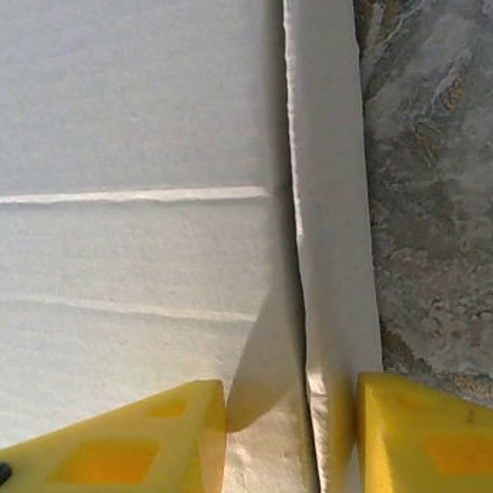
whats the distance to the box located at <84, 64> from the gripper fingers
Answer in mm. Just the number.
84
